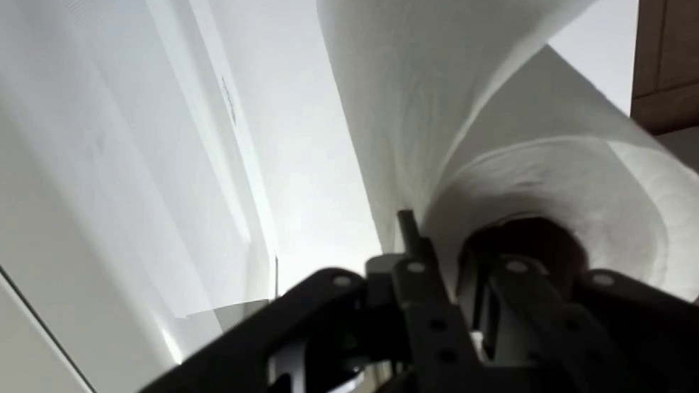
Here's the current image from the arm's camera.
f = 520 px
Prompt: Tell me the distance between the camera and the roll near [421, 55].
a) 33.1 cm
b) 16.7 cm
Response: b

Prompt: How far from the camera would you say pixel [222, 383] is?
a) 8.8 cm
b) 5.0 cm
Response: a

Prompt: depth from camera for pixel [320, 127]
a) 71.8 cm
b) 105.5 cm
c) 48.9 cm
Response: c

Prompt: Figure out whether pixel [657, 66] or pixel [622, 14] is nearer the camera.
a) pixel [657, 66]
b) pixel [622, 14]
Response: b

Prompt: Along the camera's optical axis, how much farther is pixel [678, 110] than pixel [298, 13]?
a) 90.3 cm
b) 35.7 cm
c) 56.7 cm
Response: a

Prompt: Find out if pixel [564, 37] is farther than 110 cm from the camera
a) Yes
b) No
Response: b

